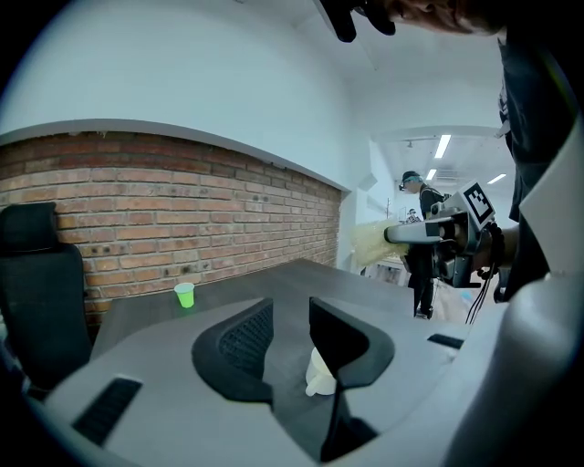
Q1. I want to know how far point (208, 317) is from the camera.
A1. about 6.5 centimeters

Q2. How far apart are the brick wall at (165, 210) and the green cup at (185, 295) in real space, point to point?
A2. about 37.1 centimeters

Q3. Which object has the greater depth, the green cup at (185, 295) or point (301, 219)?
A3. point (301, 219)

